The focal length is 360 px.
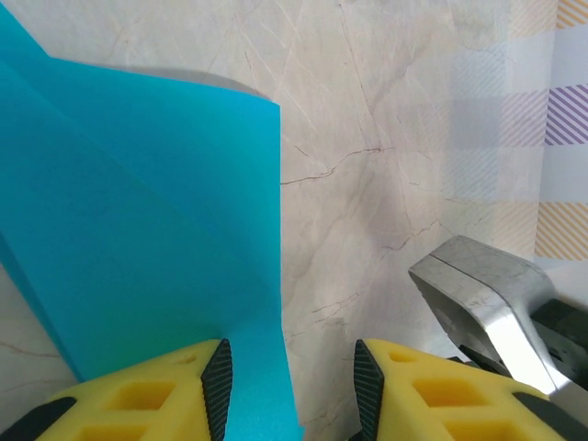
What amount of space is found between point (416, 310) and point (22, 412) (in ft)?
0.60

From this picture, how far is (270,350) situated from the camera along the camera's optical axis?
11.0 centimetres

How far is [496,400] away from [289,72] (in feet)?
0.32

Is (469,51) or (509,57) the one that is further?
(509,57)

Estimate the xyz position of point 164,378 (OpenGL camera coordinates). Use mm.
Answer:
(-24, -31, -70)

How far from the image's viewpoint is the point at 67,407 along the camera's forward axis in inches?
2.37

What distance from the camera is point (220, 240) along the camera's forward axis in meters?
0.09

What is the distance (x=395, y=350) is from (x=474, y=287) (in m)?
0.04

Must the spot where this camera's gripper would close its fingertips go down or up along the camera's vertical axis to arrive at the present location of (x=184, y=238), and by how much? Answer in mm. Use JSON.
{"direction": "up", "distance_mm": 31}

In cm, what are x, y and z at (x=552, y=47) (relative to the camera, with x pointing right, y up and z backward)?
(36.2, 23.9, -49.0)

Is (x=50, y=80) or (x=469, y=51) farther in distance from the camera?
(x=469, y=51)

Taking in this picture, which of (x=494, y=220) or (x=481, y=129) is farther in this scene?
(x=494, y=220)

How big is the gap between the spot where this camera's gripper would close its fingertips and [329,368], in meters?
0.06

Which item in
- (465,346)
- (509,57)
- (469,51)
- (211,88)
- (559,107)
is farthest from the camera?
(559,107)

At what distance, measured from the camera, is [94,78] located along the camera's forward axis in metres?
0.07

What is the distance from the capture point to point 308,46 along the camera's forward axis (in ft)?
0.38

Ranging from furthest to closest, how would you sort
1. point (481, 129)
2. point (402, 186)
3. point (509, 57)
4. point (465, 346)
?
point (509, 57), point (481, 129), point (402, 186), point (465, 346)

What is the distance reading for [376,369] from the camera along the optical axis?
2.88 inches

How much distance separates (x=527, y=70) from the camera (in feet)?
1.25

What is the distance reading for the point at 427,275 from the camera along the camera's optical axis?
11.9 centimetres

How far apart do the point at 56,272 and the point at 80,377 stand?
2.3cm

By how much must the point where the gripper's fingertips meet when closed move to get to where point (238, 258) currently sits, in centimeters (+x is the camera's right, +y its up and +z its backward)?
(-1.4, 2.6, -0.2)

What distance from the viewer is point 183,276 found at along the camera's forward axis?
83mm

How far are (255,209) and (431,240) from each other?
14.8 centimetres

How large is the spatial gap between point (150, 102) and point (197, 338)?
0.06m

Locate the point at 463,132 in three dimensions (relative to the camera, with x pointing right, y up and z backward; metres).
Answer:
(0.117, 0.059, -0.239)

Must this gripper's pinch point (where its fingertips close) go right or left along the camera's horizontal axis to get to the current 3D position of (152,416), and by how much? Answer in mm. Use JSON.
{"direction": "left", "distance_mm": 23}
